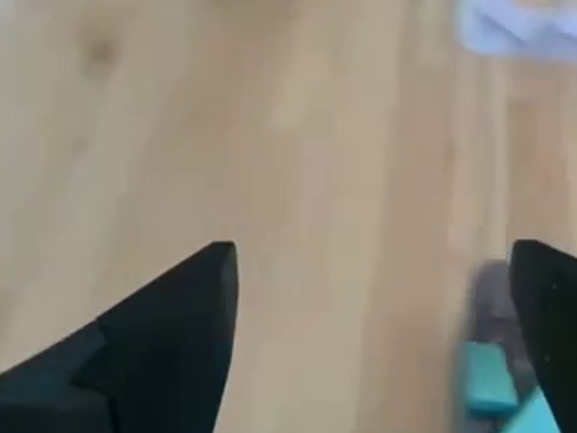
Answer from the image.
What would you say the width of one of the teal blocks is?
28 mm.
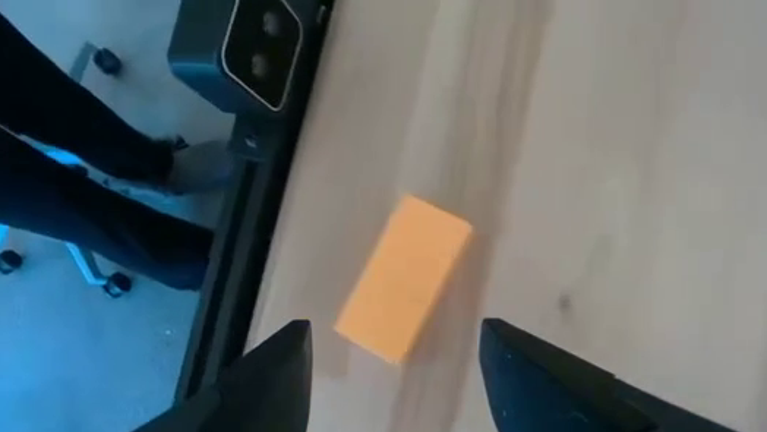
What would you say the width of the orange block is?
32 mm.
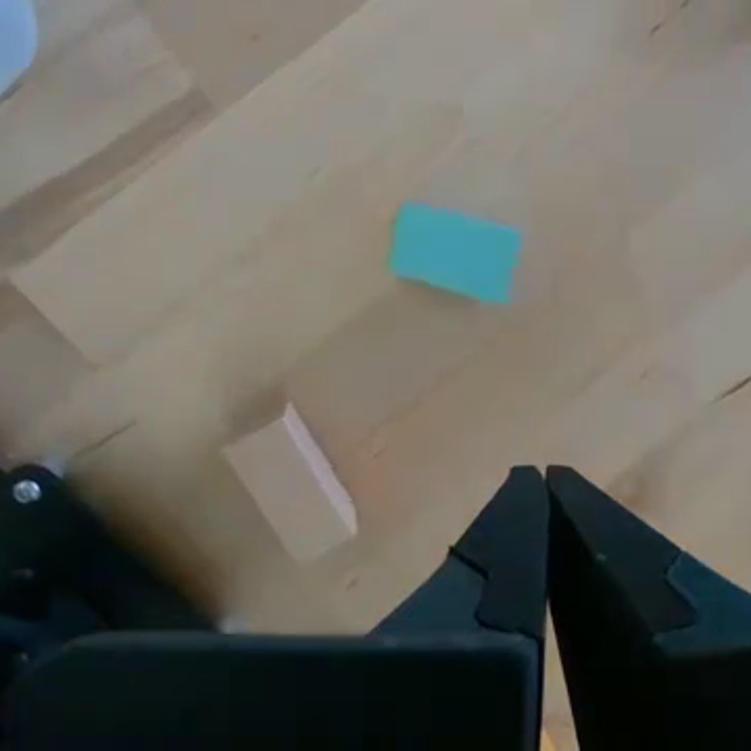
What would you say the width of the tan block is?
36 mm.
